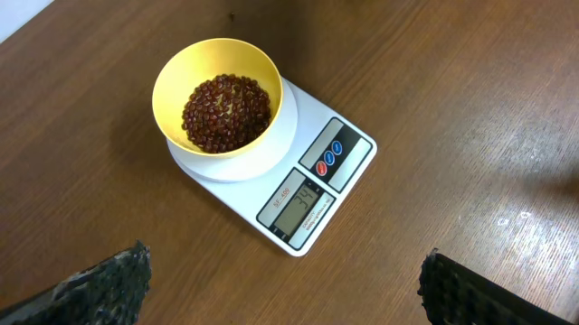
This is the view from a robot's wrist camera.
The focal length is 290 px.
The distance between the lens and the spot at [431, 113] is 353 mm.
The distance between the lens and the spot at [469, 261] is 305 mm.
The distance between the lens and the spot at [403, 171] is 333 mm.
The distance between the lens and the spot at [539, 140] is 342 mm.
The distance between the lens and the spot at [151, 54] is 383 mm.
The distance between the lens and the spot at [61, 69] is 379 mm.
